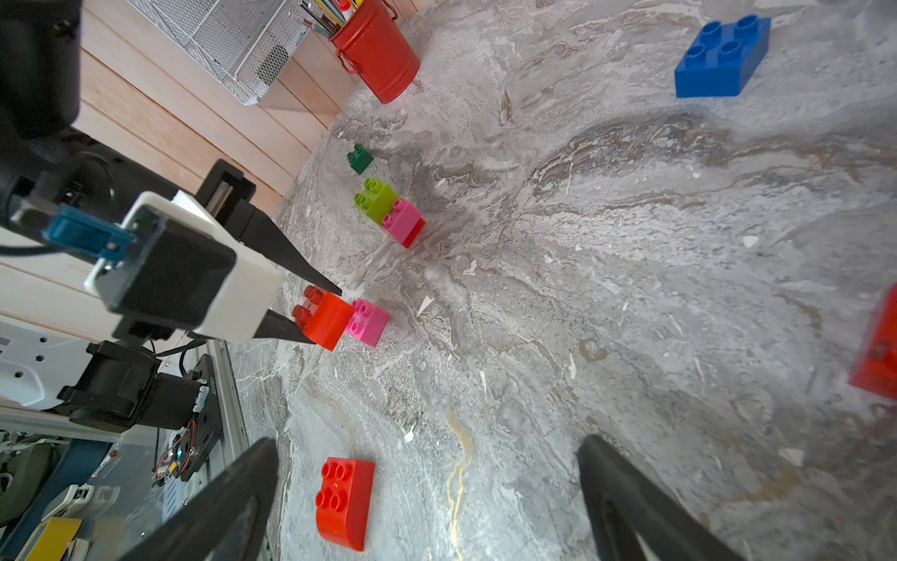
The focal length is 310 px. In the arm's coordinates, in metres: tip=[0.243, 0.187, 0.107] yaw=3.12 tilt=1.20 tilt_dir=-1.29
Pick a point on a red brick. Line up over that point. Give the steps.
Red brick: pixel (332, 323)
Going straight down, the gripper lands at: (551, 484)
Error right in the image: about -0.104 m
Error up in the image: about 0.086 m
Image right, in the arm's axes = (cos(yaw), sin(yaw)) = (cos(3.12), sin(3.12)) = (-1.000, 0.022)
Image up, in the arm's axes = (-sin(yaw), cos(yaw)) = (-0.022, -1.000)
Move = error right * image right + error up * image up = -0.104 * (-1.000, 0.022) + 0.086 * (-0.022, -1.000) = (0.102, -0.088) m
New position = tip + move = (0.243, 0.187) + (0.102, -0.088) = (0.345, 0.099) m
Length of the move = sqrt(0.102^2 + (-0.088)^2) = 0.135 m
Lined up to begin with (within 0.02 m)? 0.135 >= 0.02, so no
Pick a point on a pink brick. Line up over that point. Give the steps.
Pink brick: pixel (370, 321)
Going straight down, the gripper lands at: (551, 484)
Error right in the image: about -0.131 m
Error up in the image: about 0.119 m
Image right, in the arm's axes = (cos(yaw), sin(yaw)) = (cos(3.12), sin(3.12)) = (-1.000, 0.022)
Image up, in the arm's axes = (-sin(yaw), cos(yaw)) = (-0.022, -1.000)
Move = error right * image right + error up * image up = -0.131 * (-1.000, 0.022) + 0.119 * (-0.022, -1.000) = (0.128, -0.122) m
New position = tip + move = (0.243, 0.187) + (0.128, -0.122) = (0.371, 0.065) m
Length of the move = sqrt(0.128^2 + (-0.122)^2) = 0.177 m
Lined up to begin with (within 0.02 m)? 0.177 >= 0.02, so no
